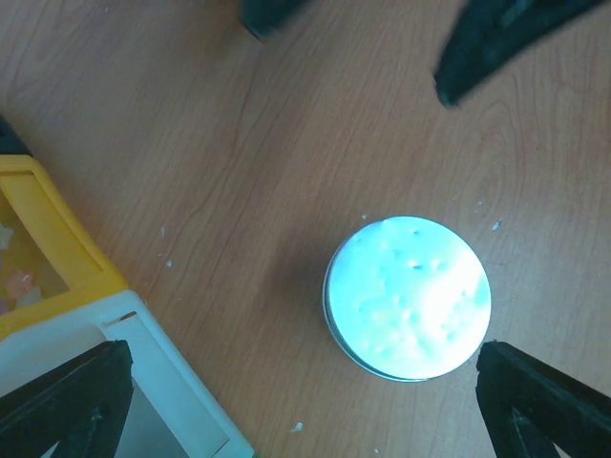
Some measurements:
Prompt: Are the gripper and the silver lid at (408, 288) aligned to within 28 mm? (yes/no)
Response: no

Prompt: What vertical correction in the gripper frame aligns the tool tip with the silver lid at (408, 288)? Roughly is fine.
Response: 34 mm down

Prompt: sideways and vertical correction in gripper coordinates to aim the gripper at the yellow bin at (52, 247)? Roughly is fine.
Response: 148 mm left and 29 mm down

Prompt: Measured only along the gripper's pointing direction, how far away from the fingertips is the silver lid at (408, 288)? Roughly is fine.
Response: 86 mm

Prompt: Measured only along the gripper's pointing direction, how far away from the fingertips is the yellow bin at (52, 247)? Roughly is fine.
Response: 120 mm

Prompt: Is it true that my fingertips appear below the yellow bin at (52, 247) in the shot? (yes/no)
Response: yes

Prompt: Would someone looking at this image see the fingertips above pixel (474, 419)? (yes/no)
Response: yes

